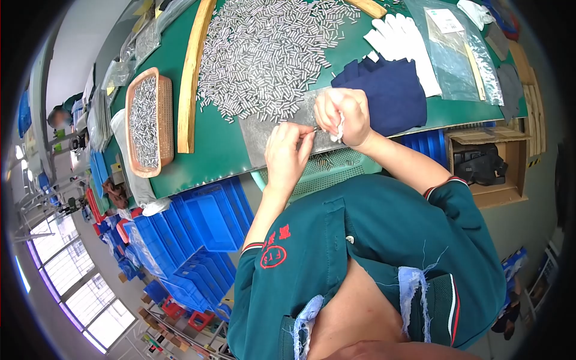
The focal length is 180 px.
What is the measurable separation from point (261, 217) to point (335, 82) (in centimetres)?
27.7

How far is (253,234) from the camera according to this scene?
1.183 feet

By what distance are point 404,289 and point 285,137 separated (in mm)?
260

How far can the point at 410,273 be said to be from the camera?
0.118 metres

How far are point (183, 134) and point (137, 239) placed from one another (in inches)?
35.94

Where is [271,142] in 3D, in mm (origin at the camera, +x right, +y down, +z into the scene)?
(-30, -71, 303)

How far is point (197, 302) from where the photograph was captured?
1.038m

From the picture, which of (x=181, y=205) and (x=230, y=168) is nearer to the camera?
(x=230, y=168)

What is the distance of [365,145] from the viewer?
24.1 centimetres

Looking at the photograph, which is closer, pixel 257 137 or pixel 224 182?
pixel 257 137

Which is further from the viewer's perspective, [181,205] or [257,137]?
[181,205]

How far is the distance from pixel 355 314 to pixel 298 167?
0.744ft

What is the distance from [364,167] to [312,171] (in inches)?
5.35

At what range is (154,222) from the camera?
855 mm

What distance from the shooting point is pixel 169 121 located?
377mm

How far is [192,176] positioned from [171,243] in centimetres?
78.6

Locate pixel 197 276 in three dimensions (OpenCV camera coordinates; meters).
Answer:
(-0.727, 0.726, 1.203)

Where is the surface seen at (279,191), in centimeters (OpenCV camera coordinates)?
(-1.5, 1.2, 30.8)

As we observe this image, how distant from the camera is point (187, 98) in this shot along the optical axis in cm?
34.3

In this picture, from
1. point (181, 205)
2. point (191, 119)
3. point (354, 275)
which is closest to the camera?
point (354, 275)

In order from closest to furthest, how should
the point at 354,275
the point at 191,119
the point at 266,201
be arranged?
the point at 354,275 → the point at 266,201 → the point at 191,119

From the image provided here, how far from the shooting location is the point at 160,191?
50.4 cm

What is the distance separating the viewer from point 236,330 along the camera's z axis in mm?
188
